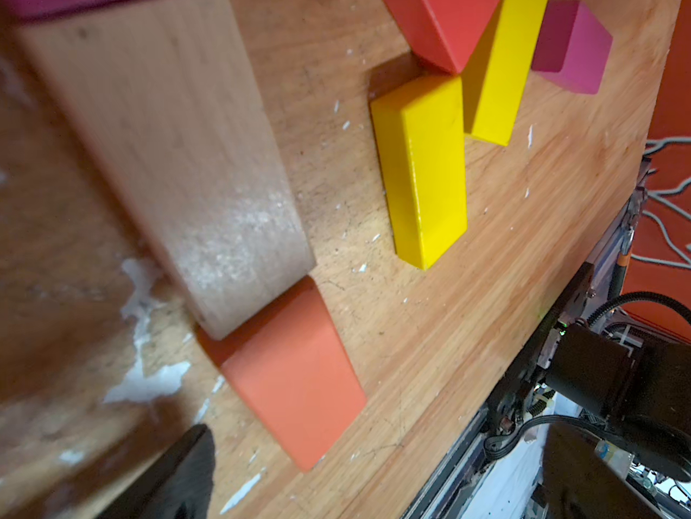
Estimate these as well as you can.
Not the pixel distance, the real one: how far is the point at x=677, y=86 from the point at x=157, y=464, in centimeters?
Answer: 57.5
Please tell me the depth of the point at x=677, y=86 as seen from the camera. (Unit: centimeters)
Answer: 38.5
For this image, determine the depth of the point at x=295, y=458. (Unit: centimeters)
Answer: 11.7
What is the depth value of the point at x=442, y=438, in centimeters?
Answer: 24.0
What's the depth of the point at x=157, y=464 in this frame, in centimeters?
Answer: 8.5
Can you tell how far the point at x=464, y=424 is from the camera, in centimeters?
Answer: 26.1
